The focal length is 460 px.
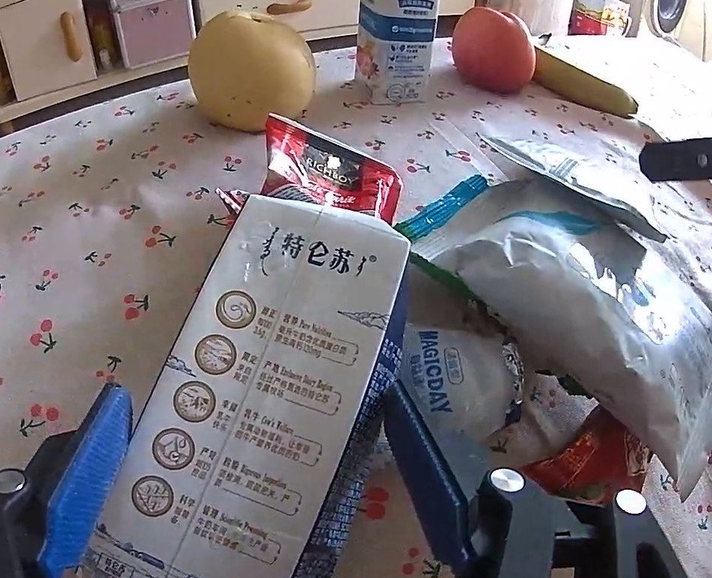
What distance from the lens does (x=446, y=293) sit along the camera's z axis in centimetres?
20.8

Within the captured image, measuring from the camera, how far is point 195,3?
40.09 inches

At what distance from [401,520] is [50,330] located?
0.166 metres

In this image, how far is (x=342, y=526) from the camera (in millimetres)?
108

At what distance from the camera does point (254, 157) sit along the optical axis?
0.858 feet

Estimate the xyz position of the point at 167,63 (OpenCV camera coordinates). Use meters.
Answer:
(-0.499, -0.630, 1.083)

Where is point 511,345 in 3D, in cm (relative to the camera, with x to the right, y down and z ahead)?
(5.8, 2.1, 16.1)

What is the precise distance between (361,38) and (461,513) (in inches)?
12.37

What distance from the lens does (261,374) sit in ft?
0.353

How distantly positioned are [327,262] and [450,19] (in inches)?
73.14

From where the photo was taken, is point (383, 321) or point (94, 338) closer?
point (383, 321)

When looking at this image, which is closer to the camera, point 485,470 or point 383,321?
point 485,470

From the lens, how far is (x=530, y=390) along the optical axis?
0.180 metres

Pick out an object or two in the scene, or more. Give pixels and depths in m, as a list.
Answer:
- cherry-print tablecloth [26,263]: 0.191 m
- milk carton [265,420]: 0.103 m

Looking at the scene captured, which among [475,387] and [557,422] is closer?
[475,387]

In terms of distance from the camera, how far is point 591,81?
1.144ft

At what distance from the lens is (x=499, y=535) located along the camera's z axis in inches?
2.63

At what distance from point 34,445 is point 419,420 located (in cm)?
14.3
